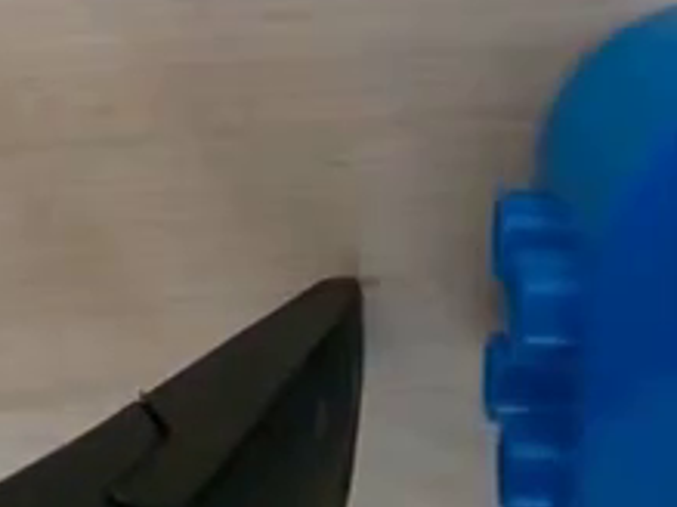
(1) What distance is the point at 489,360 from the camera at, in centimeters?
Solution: Around 9.4 cm.
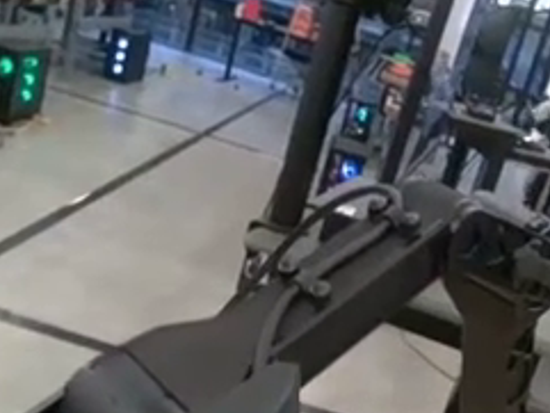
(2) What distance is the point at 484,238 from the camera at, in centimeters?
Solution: Around 39.7 cm.
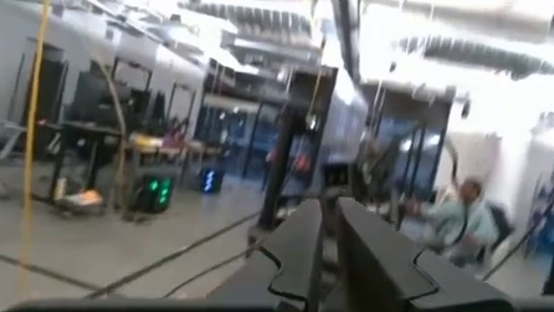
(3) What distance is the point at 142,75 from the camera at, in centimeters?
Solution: Around 550.1 cm.
